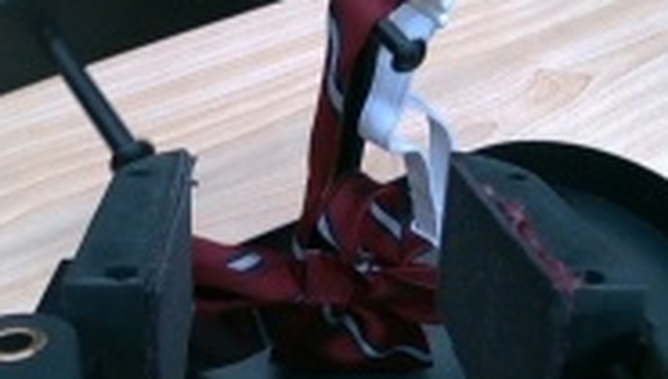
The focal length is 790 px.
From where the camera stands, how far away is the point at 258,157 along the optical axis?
1.276 ft

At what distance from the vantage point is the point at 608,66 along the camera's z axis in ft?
1.468

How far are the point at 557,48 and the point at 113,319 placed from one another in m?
0.417

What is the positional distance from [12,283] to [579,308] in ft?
1.009

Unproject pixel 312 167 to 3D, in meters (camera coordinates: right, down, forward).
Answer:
(-0.007, -0.006, 0.217)

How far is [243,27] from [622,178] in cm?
21.6

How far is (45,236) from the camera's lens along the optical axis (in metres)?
0.350

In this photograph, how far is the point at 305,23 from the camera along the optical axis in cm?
45.2

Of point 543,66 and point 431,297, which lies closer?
point 431,297

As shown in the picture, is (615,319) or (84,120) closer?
(615,319)

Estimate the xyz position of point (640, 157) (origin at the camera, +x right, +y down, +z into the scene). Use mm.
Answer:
(150, -16, 408)

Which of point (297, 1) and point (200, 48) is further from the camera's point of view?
point (297, 1)

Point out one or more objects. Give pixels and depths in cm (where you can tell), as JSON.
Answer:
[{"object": "dark red striped tie", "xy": [326, 283]}, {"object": "white clip", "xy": [417, 12], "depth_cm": 18.0}]

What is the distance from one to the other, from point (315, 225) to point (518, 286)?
14.9 cm

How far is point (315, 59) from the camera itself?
17.11 inches

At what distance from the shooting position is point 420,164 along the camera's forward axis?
234mm

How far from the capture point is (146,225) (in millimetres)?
84

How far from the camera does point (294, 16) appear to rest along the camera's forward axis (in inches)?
17.96
